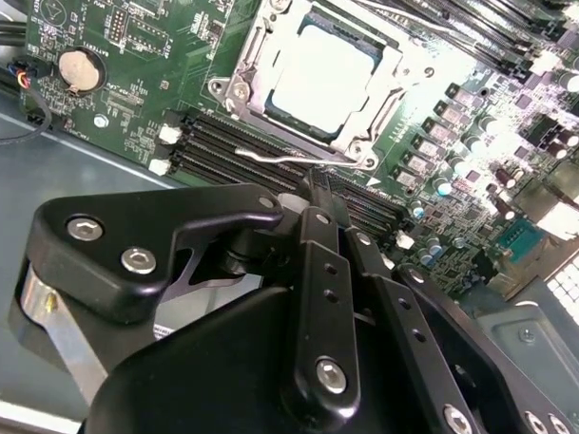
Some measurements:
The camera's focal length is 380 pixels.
Would the point at x=132, y=392 be farther from the viewpoint than the point at x=205, y=169? Return a boolean. -> False
Estimate depth: the point at x=94, y=186. I need it in mm. No need to be exact. -> 195
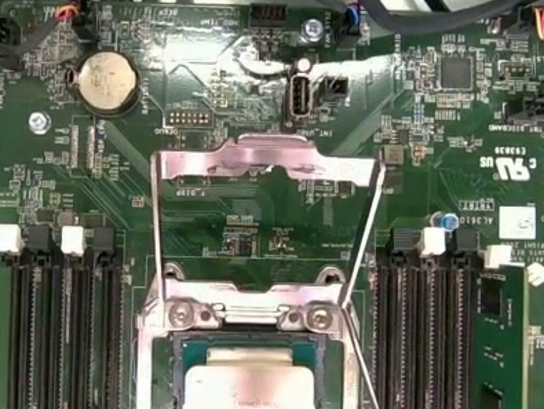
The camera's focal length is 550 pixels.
Estimate depth: the point at x=477, y=267. I need it in mm. No need to be exact. -> 189
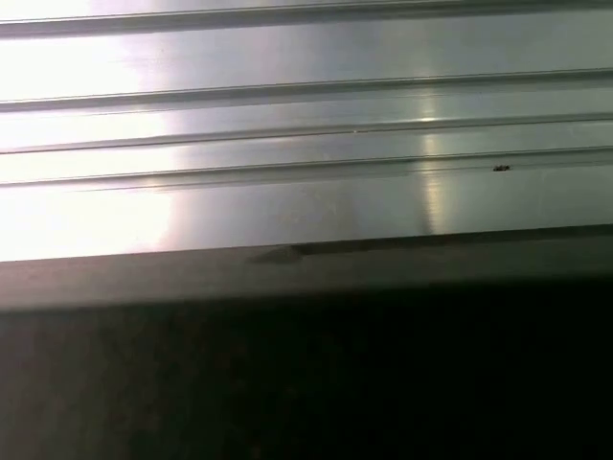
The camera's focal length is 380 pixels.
Estimate depth: the point at x=63, y=31. I need it in mm. No need to be exact. -> 187
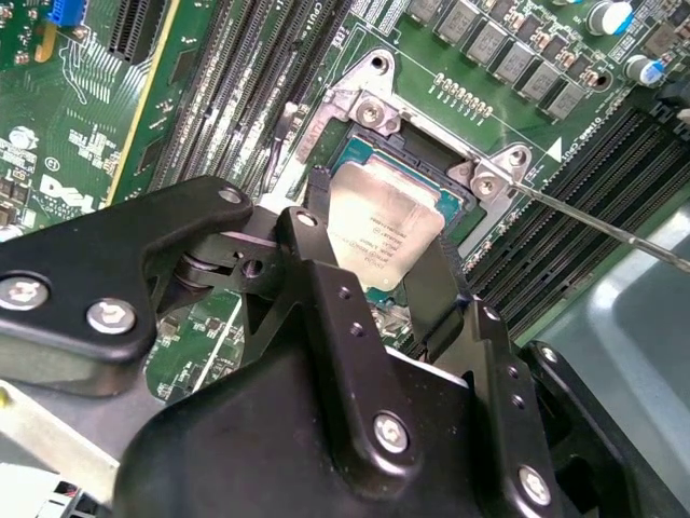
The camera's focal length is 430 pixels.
Estimate depth: the point at x=433, y=159. I need it in mm. No need to be exact. -> 146
